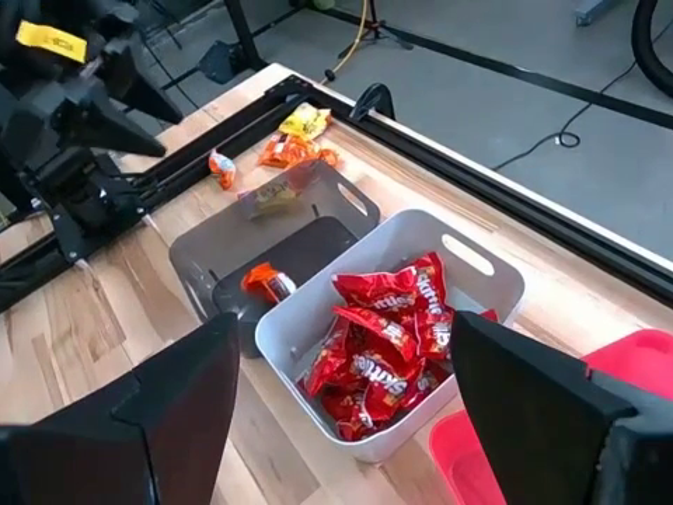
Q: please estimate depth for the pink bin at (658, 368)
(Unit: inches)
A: Approximately 13.1 in.
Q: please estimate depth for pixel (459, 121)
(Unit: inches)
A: Approximately 78.0 in.
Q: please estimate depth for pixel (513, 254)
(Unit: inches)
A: Approximately 18.6 in.
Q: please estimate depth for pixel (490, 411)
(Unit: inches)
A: Approximately 3.5 in.
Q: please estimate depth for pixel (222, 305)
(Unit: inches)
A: Approximately 20.0 in.
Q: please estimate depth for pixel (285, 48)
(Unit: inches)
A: Approximately 109.9 in.
